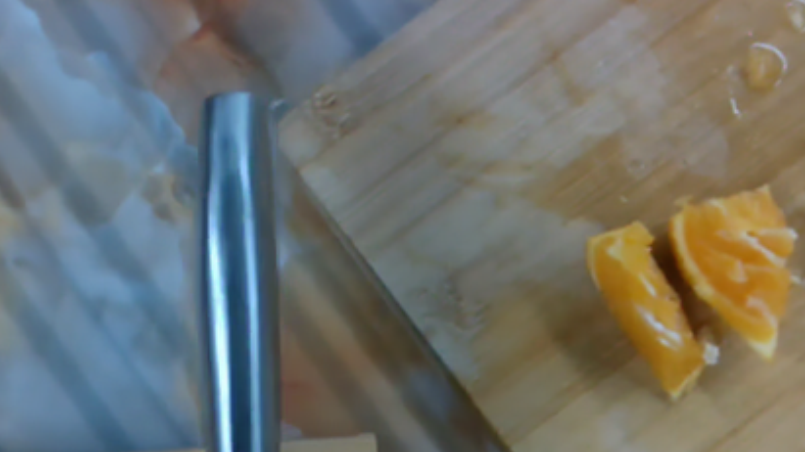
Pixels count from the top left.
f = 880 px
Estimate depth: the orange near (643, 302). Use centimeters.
About 28.1 cm.

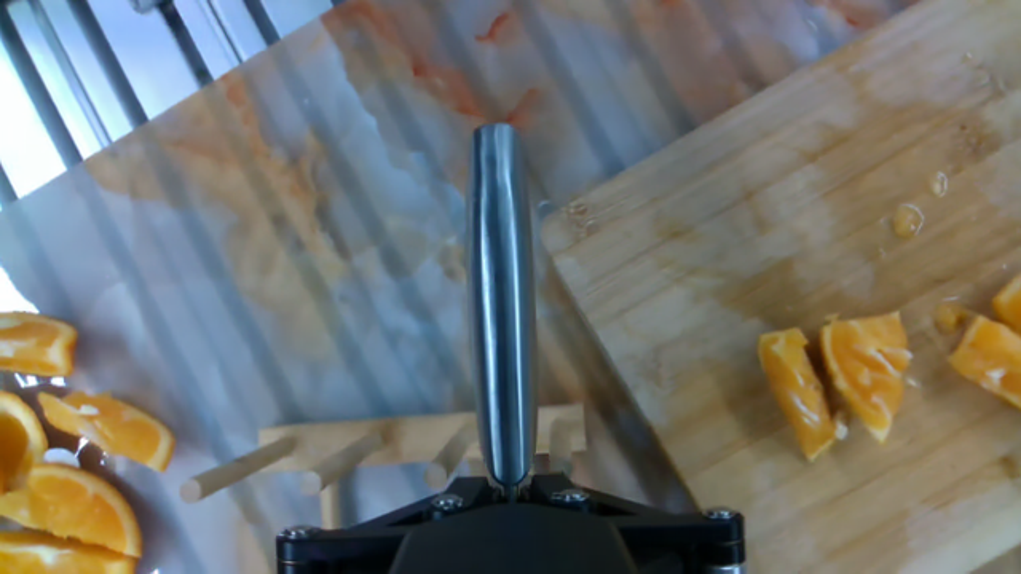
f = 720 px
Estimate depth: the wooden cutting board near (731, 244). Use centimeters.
About 33.2 cm.

